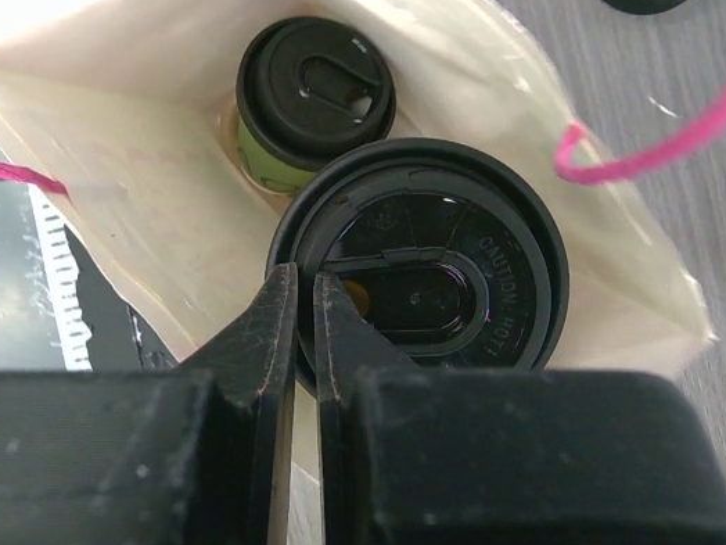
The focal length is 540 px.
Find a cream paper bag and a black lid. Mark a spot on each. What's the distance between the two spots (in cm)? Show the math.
Cream paper bag: pixel (89, 40), depth ≈ 21.7 cm
Black lid: pixel (446, 253), depth ≈ 14.5 cm
Gap across the image ≈ 15.0 cm
Depth gap = 21.7 - 14.5 = 7.2 cm
Distance = sqrt(gap across the image^2 + depth gap^2) = sqrt(15.0^2 + 7.2^2) = 16.6 cm
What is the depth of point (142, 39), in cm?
24.3
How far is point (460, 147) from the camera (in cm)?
15.2
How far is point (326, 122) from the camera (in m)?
0.278
